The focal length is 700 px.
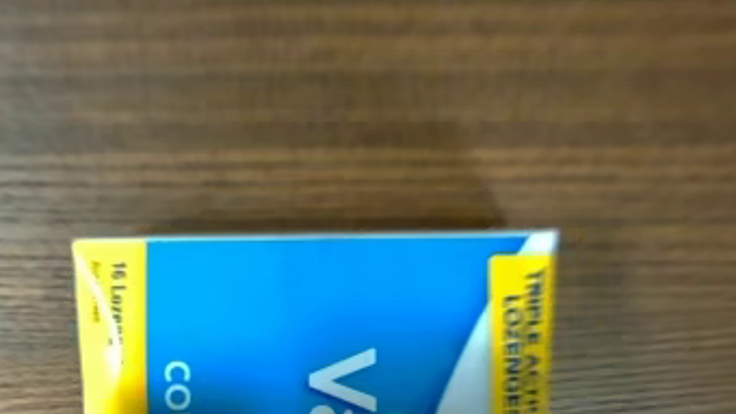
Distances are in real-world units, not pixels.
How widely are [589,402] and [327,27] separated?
9.7cm

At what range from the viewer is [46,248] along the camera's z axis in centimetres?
14.4

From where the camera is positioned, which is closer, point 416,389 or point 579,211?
point 416,389

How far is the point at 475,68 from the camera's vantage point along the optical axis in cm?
14.8

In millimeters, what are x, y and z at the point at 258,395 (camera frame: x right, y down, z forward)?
(-18, 31, 115)

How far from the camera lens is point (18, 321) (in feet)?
0.471

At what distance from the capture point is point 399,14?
0.147 m

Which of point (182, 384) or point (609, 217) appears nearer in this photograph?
point (182, 384)

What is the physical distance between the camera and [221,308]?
0.116 m

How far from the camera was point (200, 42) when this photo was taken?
14.4 cm

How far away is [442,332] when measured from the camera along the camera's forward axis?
11.8 cm

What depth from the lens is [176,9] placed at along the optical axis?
0.472 feet

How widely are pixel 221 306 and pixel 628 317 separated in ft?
0.289

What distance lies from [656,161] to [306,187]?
74 mm

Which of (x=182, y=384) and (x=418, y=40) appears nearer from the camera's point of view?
(x=182, y=384)

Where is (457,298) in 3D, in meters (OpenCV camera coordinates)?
(0.015, 0.015, 0.119)

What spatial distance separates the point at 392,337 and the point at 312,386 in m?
0.016

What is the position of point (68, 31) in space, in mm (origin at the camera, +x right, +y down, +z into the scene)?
(-62, -36, 143)

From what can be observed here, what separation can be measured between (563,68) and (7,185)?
0.389ft

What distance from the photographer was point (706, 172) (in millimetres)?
152

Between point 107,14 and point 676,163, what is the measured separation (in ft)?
0.403
